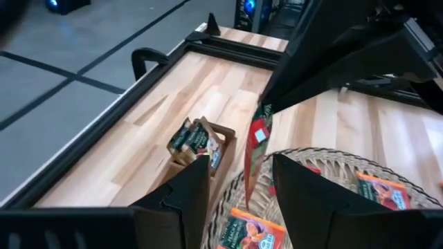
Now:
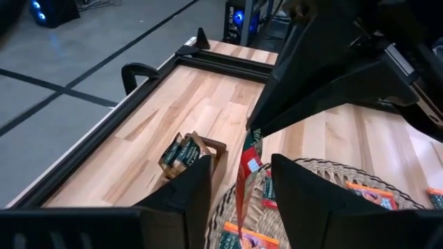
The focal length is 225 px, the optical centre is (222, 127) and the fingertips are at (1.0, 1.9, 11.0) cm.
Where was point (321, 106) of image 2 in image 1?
[333, 82]
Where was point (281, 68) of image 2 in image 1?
[294, 44]
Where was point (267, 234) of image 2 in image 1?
[274, 221]
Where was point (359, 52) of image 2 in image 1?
[376, 27]
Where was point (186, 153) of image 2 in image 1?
[194, 138]
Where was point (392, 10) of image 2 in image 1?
out of view
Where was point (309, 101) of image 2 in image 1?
[320, 77]
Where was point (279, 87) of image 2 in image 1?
[291, 63]
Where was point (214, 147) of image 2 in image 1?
[223, 133]
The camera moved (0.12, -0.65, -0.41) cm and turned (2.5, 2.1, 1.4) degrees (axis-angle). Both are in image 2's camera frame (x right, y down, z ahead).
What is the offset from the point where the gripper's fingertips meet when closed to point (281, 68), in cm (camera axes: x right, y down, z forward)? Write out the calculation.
Match in image 1: (294, 44)
Lens distortion: small
Without the rotation = (294, 44) rotated by (-2.5, -2.1, -1.4) degrees = (282, 54)
Parallax in y = 54 - 68 = -14 px
Pixels from centre = 54 - 127 = -73 px
Depth = (focal length * move down - pixels from centre * move ahead) / parallax = (225 * (-0.65) - (-73) * (-0.41)) / (-14) = (-146.25 - 29.93) / (-14) = -176.18 / (-14) = 12.6 cm
Right of the camera = (x - centre x) * depth / focal length = (281 - 222) * 12.6 / 225 = 3.3 cm
Down from the camera = (y - centre y) * depth / focal length = (68 - 127) * 12.6 / 225 = -3.3 cm
Offset = (right, down, depth) - fingertips = (3.3, -3.3, 12.6) - (1.0, 1.9, 11.0) = (2.3, -5.2, 1.6) cm
Between the fingers? no
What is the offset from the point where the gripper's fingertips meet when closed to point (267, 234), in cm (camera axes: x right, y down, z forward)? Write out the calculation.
Match in image 1: (274, 221)
Lens distortion: small
Without the rotation = (274, 221) rotated by (-2.5, -2.1, -1.4) degrees = (269, 231)
Parallax in y = 231 - 234 = -3 px, too small to triangulate
Depth ≈ 31.3 cm
Right of the camera ≈ 6.3 cm
Down from the camera ≈ 15.1 cm
Offset = (right, down, depth) - fingertips = (6.3, 15.1, 31.3) - (1.0, 1.9, 11.0) = (5.3, 13.2, 20.3) cm
Between the fingers? no
